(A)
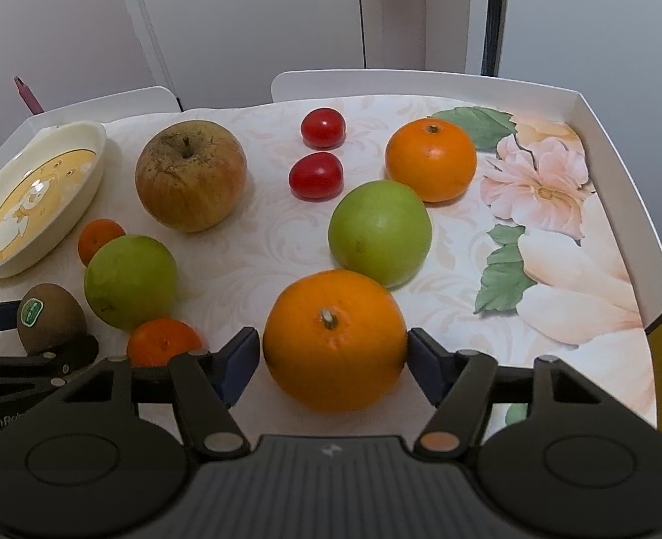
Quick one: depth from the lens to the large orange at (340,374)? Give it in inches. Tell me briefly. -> It's roughly 4.7 in from the lens.
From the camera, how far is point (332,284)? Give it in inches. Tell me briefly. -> Approximately 5.2 in.
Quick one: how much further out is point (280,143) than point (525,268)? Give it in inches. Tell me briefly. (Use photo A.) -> That's about 3.4 in.
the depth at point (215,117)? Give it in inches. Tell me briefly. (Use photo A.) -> I'd say 12.2 in.
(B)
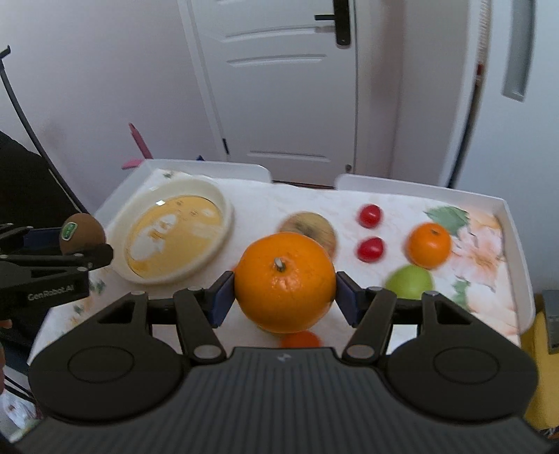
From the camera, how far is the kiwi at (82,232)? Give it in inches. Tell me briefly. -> Approximately 6.7 in.
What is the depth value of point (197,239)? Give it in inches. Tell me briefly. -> 13.8 in from the camera.
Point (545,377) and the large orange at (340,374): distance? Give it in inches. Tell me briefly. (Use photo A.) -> ~2.6 in
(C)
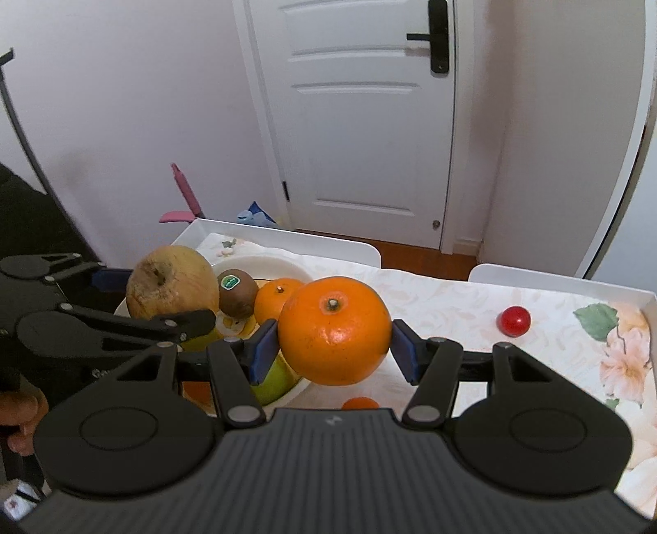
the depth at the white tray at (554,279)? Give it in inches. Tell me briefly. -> Maybe 10.8 in.
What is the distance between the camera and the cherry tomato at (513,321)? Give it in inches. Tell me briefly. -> The depth is 10.3 in.
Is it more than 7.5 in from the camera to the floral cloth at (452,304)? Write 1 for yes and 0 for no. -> 1
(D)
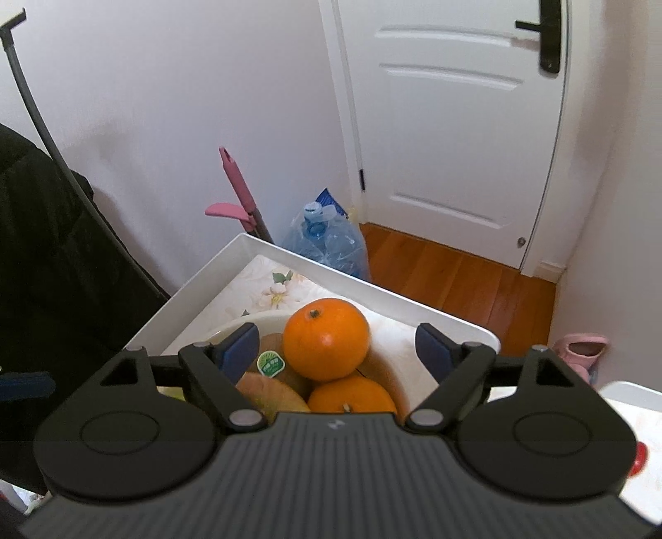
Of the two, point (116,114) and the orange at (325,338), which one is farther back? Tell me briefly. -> Probably point (116,114).
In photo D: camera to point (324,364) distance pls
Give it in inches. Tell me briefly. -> 6.8 in or so.
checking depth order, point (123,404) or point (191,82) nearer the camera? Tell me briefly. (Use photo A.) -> It's point (123,404).
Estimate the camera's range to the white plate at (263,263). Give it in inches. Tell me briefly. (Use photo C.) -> Roughly 13.8 in from the viewpoint.
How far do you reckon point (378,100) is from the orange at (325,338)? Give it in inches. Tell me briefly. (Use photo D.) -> Somewhere around 41.7 in.
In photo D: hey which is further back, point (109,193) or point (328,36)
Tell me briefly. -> Probably point (328,36).
